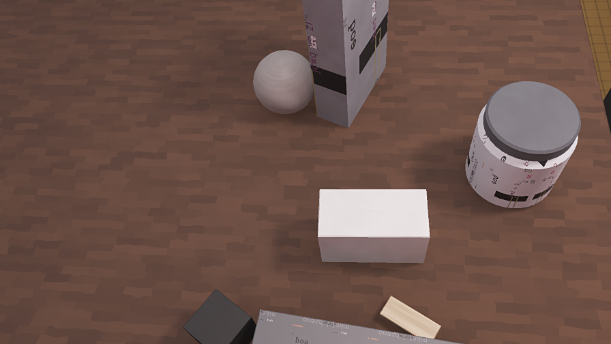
The camera sees the box located at 373,225 at a depth of 45.3 cm.
Along the camera's viewing axis, the ball located at 284,82 is 54.2 cm out.
The direct distance between the box located at 373,225 and the ball located at 284,82 works out to 17.9 cm.
Measured point to point, the point at 202,132 and the block located at 408,319 are 29.4 cm apart.
Relative to the camera, the point at 261,282 sits at a depth of 49.6 cm.
In this image, the depth of the point at 345,184 is roughly 54.2 cm.
The depth of the point at 50,90 exceeds that of the point at 398,190 by 18.0 cm.
